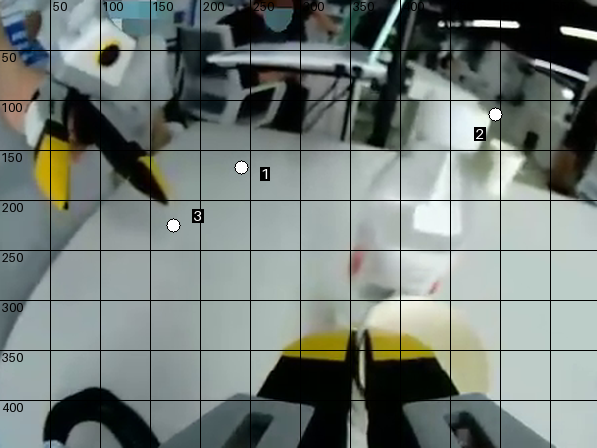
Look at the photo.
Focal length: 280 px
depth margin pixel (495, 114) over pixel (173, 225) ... 316.9 cm
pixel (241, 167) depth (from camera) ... 38.6 cm
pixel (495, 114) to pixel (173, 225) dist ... 484.3 cm
